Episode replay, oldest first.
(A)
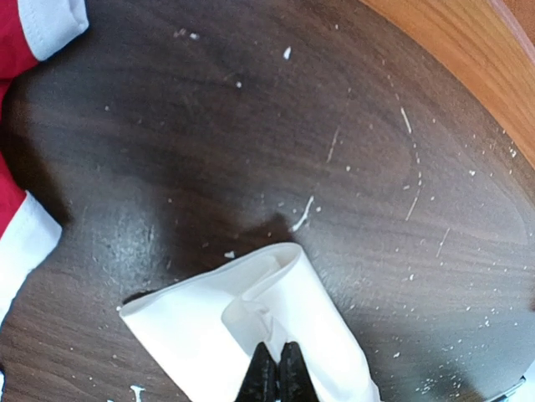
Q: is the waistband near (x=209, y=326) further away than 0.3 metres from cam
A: No
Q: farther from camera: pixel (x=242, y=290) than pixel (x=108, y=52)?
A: Yes
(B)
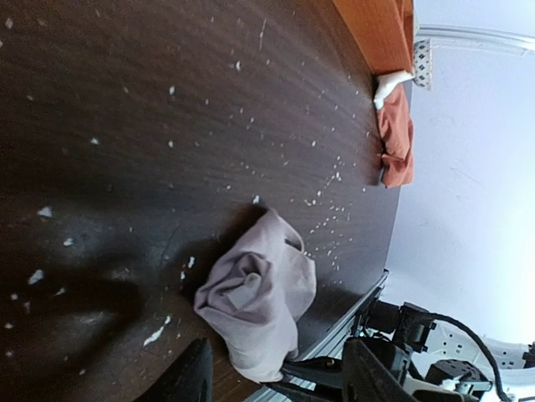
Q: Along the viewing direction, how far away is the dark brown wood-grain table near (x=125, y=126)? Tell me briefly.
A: About 0.080 metres.
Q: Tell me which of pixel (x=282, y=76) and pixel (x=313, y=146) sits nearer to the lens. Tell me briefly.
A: Pretty sure it's pixel (x=282, y=76).
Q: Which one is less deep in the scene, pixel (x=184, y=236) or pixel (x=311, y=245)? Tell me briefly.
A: pixel (x=184, y=236)
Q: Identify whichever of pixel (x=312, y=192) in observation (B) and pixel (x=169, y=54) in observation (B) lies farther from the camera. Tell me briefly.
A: My answer is pixel (x=312, y=192) in observation (B).
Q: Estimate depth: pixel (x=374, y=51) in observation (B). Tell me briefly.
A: It's roughly 0.245 metres from the lens.
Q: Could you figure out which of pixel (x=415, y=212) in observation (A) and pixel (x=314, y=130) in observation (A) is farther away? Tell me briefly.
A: pixel (x=415, y=212) in observation (A)
